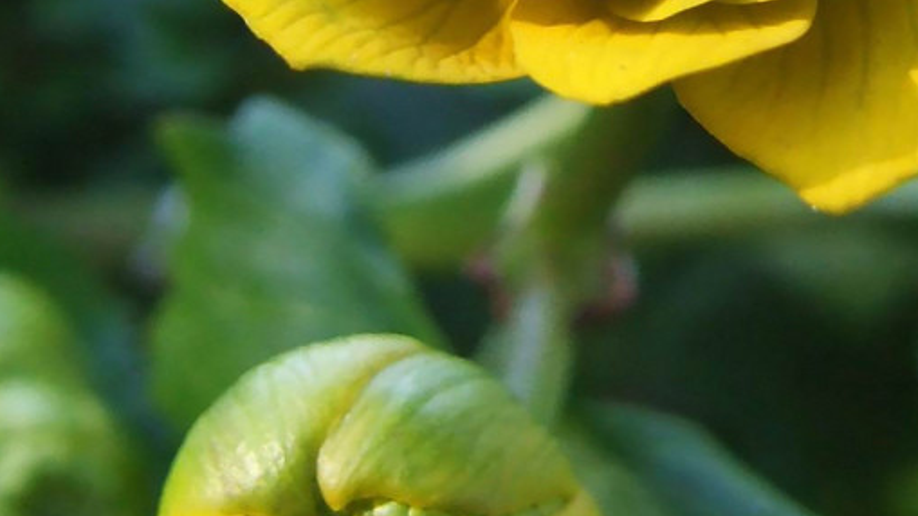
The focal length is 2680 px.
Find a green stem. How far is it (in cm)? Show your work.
Position in the image: (561, 246)
Opposite edges: (514, 390), (614, 105)
Apparent size = sqrt((614 - 514)^2 + (390 - 105)^2) = 302 px
Real size: about 1.2 cm
Distance from the camera = focal length * real size / apparent size = 2680 * 1.2 / 302 = 10.6 cm
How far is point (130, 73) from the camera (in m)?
0.15
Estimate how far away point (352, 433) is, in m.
0.09
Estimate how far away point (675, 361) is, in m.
0.16
